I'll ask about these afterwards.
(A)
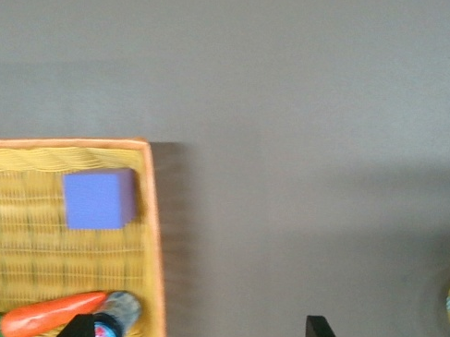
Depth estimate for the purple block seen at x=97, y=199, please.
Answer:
Somewhere near 38.2 cm.
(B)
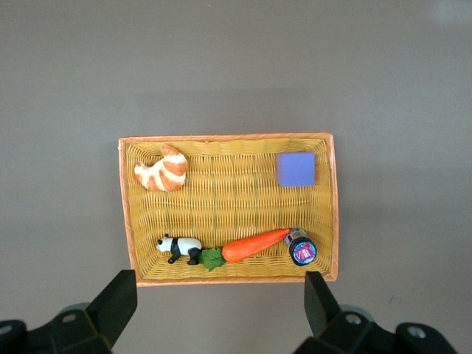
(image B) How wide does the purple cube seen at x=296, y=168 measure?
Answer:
7.0 cm or so.
